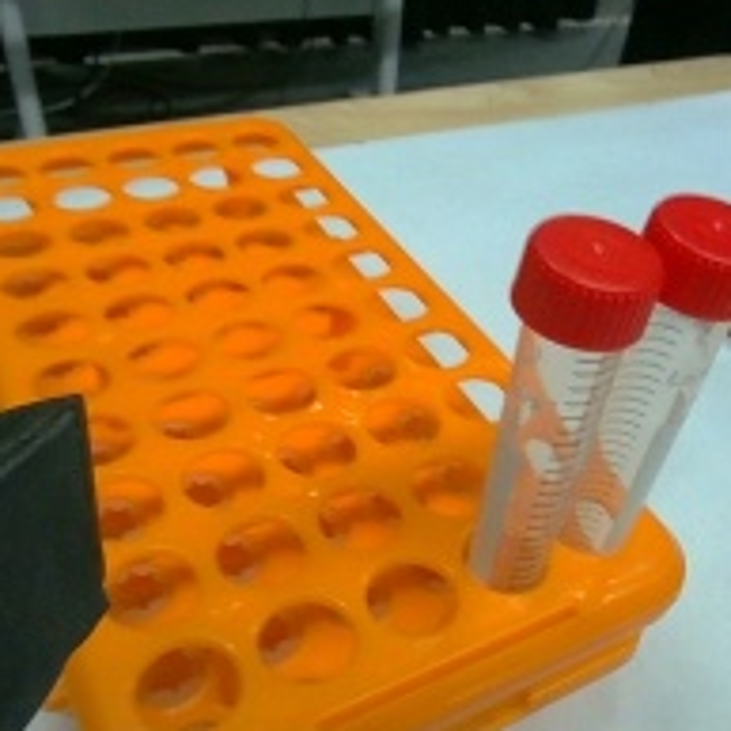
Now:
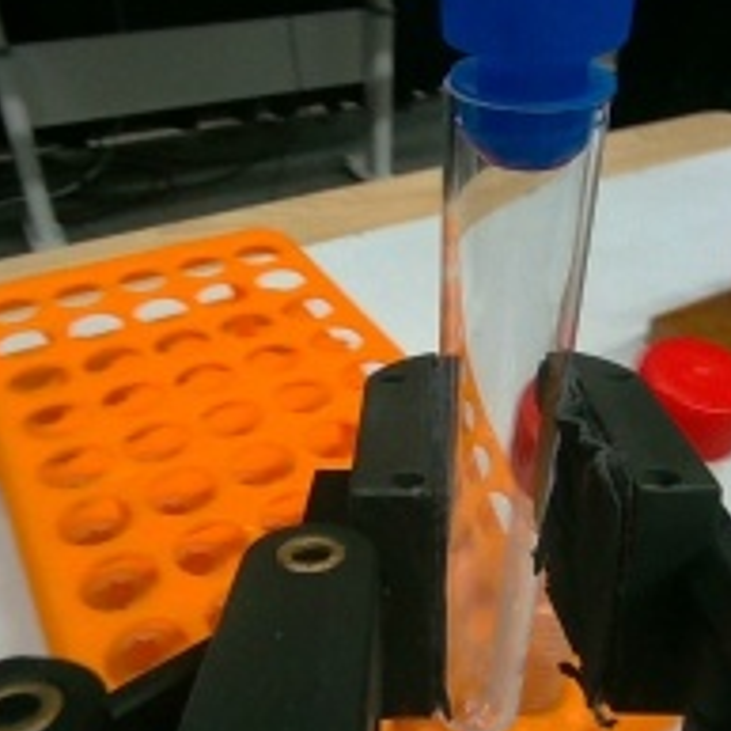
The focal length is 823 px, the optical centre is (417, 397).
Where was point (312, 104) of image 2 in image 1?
[318, 36]
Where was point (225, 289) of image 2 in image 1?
[219, 174]
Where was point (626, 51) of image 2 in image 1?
out of view
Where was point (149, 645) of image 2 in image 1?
[122, 503]
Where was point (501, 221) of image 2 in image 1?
moved
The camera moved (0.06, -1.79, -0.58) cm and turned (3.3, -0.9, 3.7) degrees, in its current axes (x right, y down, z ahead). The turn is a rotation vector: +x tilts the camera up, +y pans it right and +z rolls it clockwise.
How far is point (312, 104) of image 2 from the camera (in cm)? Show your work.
Match in image 1: (318, 36)
Lens distortion: small
With the camera's turn undone = (318, 36) rotated by (-3.3, 0.9, -3.7) degrees = (312, 98)
Disparity in y = 98 - 104 = -6 px, too small to triangulate
Estimated depth ≈ 226.3 cm
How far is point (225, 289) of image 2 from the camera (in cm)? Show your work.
Match in image 1: (219, 174)
Lens distortion: small
With the camera's turn undone = (219, 174) rotated by (-3.3, 0.9, -3.7) degrees = (223, 237)
Disparity in y = 237 - 289 = -52 px
Pixels from centre = 237 - 397 = -160 px
Depth = (focal length · move down - pixels from centre · move ahead) / disparity = (823 · (-1.79) - (-160) · (-0.58)) / (-52) = (-1473.17 - 92.8) / (-52) = -1565.97 / (-52) = 30.1 cm
